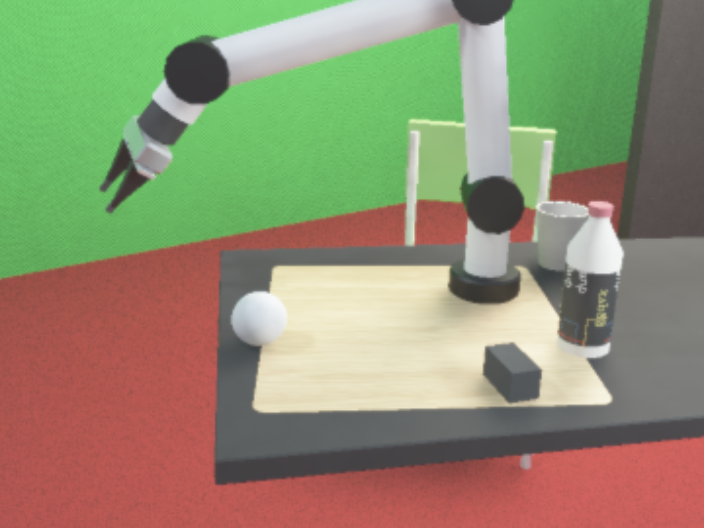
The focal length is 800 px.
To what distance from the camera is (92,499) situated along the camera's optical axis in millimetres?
2048

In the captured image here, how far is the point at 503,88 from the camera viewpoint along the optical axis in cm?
106.9

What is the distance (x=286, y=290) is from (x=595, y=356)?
45.5 cm

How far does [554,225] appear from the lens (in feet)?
4.109

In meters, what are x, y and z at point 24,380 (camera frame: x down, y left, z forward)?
(0.351, 0.983, 2.586)

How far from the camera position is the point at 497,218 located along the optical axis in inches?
43.79

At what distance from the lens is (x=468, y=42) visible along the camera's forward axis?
104.7 centimetres

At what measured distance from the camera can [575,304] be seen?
986mm

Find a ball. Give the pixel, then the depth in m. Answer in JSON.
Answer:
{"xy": [259, 319], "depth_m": 0.989}

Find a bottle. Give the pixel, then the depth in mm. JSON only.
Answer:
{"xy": [591, 286], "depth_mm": 968}

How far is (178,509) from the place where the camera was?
2.009 m

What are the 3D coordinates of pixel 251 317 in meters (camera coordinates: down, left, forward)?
(0.064, 0.118, 0.989)

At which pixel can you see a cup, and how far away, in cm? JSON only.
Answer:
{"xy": [558, 231], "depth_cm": 125.4}

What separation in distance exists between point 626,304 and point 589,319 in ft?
0.698

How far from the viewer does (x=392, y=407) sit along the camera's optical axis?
0.890 meters

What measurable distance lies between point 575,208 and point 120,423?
156.2cm
